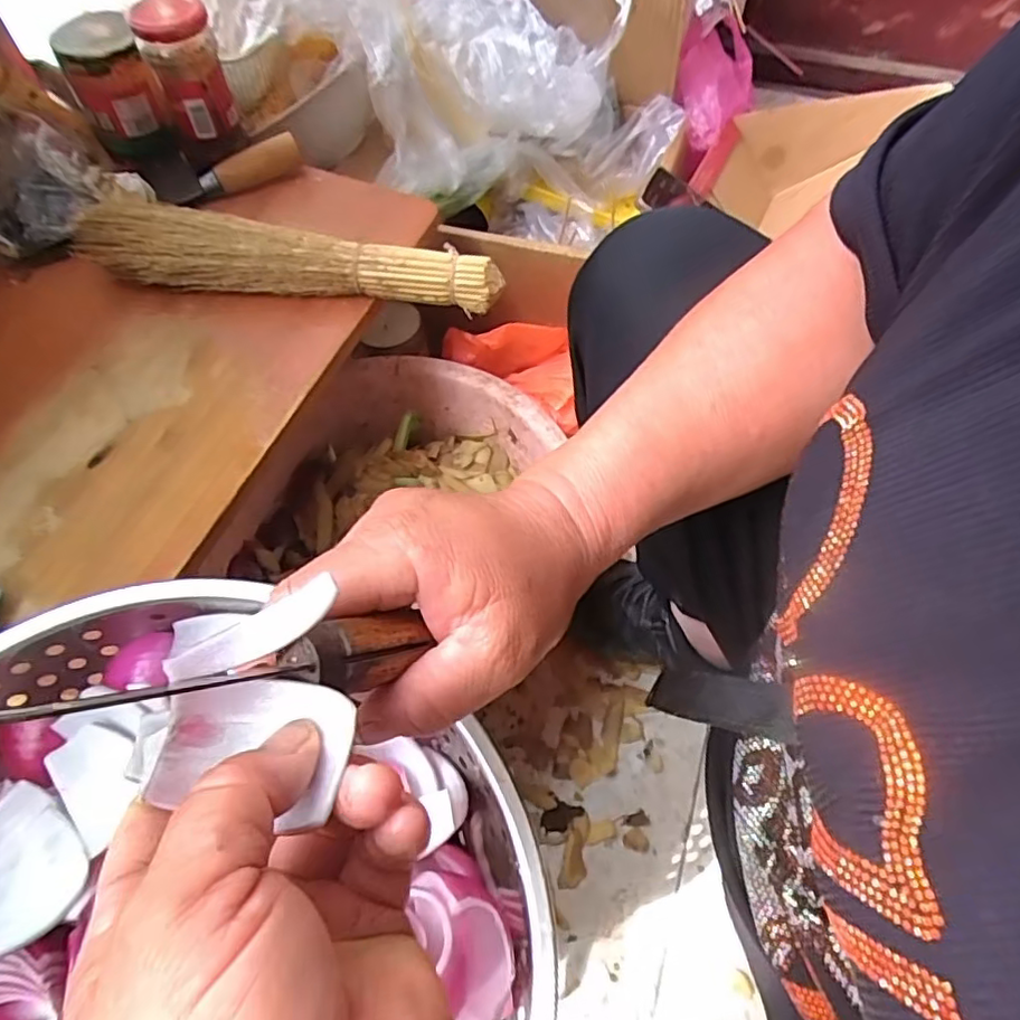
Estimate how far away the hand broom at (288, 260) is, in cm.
54.4
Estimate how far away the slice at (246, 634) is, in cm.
18.7
